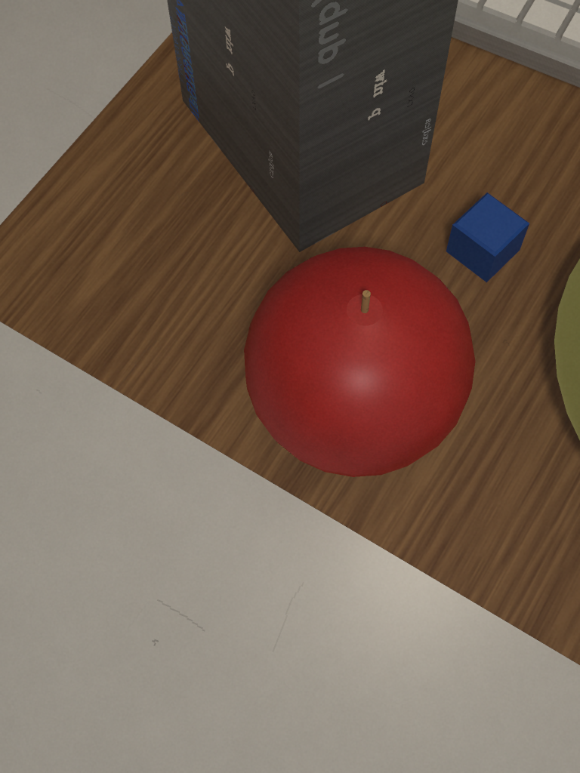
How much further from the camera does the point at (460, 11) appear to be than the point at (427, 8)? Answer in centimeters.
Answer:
12.2 centimeters
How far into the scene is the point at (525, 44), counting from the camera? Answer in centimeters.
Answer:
44.4 centimeters
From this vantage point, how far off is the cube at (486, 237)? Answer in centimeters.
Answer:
39.1 centimeters
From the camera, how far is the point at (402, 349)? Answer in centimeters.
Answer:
31.4 centimeters
